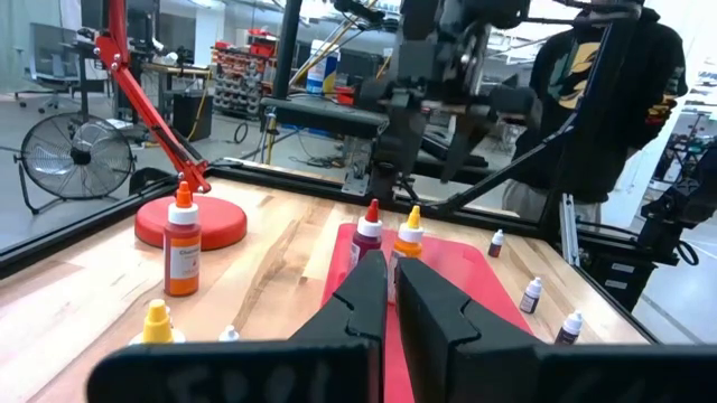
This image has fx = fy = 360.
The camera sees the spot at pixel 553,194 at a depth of 29.0 inches.
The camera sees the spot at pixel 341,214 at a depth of 26.9 inches.
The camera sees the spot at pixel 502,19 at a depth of 13.6 inches.
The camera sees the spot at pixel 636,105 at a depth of 41.9 inches.
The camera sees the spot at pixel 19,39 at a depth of 150.5 inches.
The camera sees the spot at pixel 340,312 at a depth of 2.6 inches.
